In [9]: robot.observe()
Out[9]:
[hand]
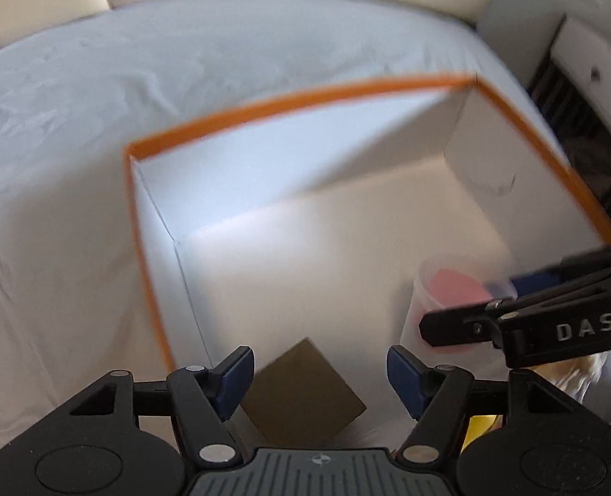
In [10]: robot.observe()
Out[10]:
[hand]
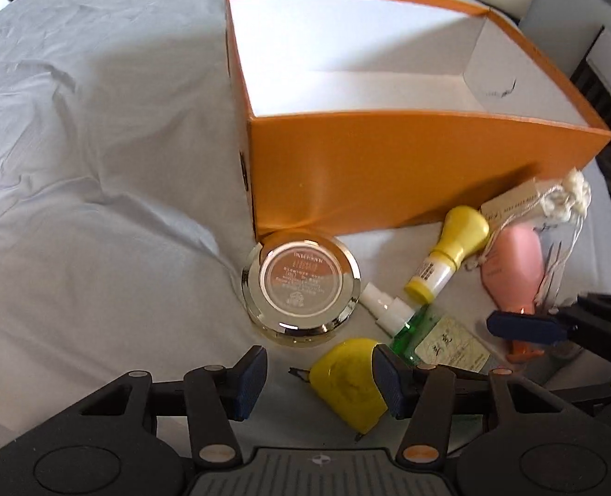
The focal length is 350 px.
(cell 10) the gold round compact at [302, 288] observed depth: 21 cm
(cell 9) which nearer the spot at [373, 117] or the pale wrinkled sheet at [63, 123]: The spot at [373, 117]
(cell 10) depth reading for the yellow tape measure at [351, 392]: 19 cm
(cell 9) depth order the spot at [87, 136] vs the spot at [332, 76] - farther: The spot at [332, 76]
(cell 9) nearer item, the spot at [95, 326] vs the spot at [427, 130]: The spot at [95, 326]
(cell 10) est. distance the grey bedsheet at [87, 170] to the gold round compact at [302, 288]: 23 cm
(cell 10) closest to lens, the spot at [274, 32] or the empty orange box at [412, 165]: The empty orange box at [412, 165]
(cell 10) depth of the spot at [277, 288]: 21 cm
